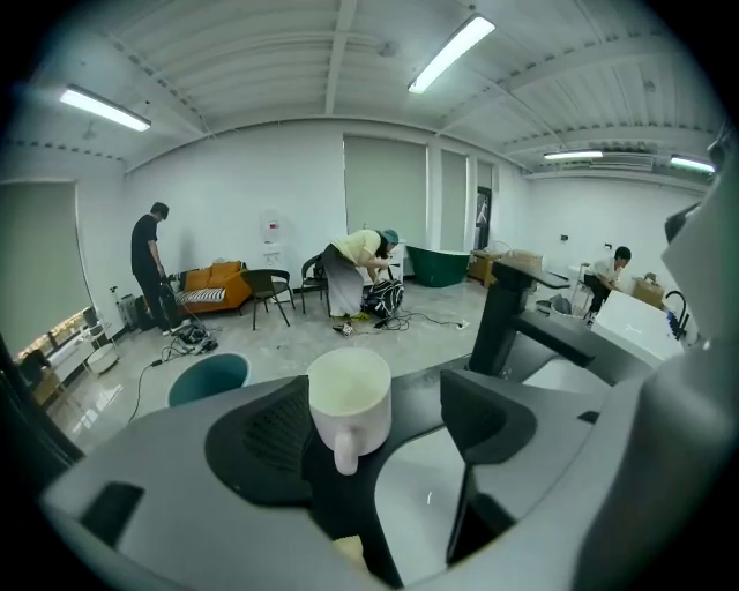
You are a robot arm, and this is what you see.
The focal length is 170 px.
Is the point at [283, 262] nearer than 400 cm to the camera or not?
yep
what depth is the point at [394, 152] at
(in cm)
238.5 cm
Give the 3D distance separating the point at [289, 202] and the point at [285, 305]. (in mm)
1436 mm
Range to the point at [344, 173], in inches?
89.0 in
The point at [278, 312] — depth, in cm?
203.0 cm
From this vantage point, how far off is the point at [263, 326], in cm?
173.2 cm
